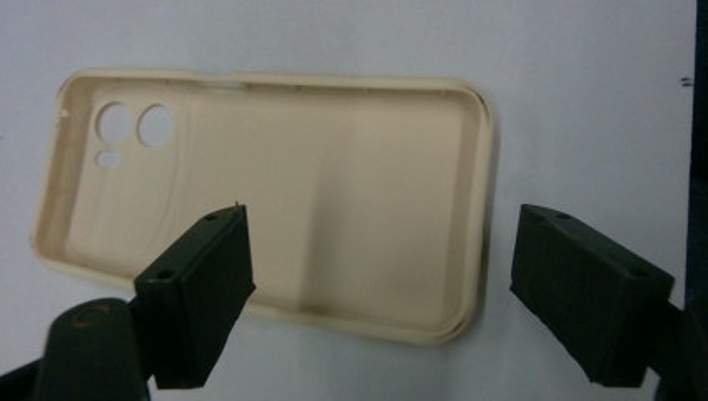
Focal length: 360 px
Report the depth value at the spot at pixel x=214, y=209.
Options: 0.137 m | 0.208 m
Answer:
0.137 m
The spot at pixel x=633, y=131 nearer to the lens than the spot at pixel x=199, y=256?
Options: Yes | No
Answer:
No
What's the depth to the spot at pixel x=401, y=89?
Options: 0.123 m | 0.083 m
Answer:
0.123 m
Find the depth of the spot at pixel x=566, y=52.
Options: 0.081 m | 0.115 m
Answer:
0.115 m
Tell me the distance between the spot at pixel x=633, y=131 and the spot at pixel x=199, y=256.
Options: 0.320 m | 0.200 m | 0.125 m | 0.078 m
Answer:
0.125 m
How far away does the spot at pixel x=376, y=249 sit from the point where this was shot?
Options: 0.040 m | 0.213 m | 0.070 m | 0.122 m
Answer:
0.122 m
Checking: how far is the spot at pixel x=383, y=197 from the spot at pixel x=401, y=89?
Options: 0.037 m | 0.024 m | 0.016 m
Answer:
0.037 m
